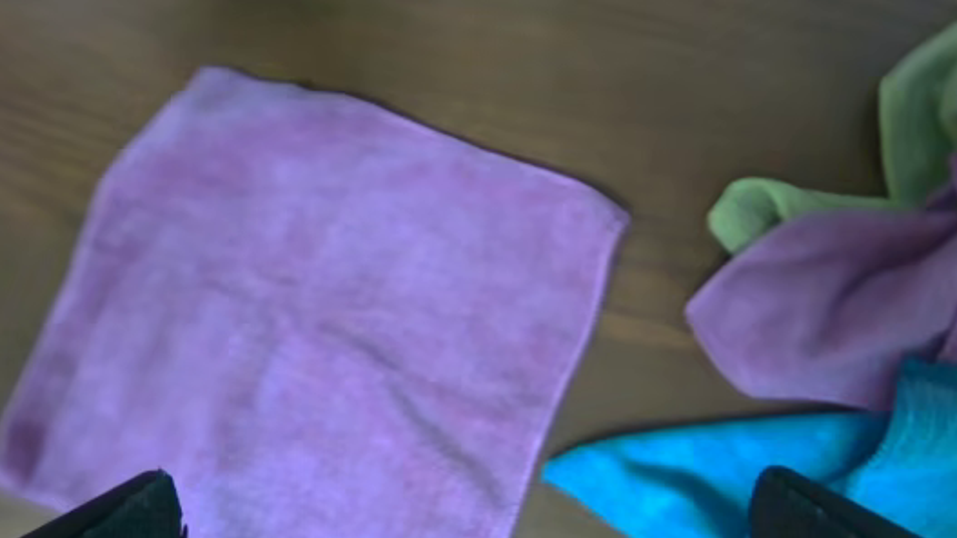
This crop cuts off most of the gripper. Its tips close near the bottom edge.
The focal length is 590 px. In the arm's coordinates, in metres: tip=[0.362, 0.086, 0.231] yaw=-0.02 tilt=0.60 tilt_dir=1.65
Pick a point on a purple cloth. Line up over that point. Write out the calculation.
Purple cloth: at (867, 286)
Spot straight below the gripper: (484, 435)
Gap right in the picture ≈ 0.191 m
Gap up in the picture ≈ 0.076 m
Picture right, in the arm's axes = (cos(yaw), sin(yaw)) = (cos(-0.02), sin(-0.02)) = (1.000, -0.020)
Picture up, in the arm's axes = (-sin(yaw), cos(yaw)) = (0.020, 1.000)
Move = gap right × picture right + gap up × picture up = 0.191 × (1.000, -0.020) + 0.076 × (0.020, 1.000) = (0.193, 0.072) m
New position = tip + move = (0.362, 0.086) + (0.193, 0.072) = (0.555, 0.158) m
Distance to move = √(0.193² + 0.072²) = 0.206 m
Lined up to begin with (within 0.02 m)? 0.206 ≥ 0.02, so no
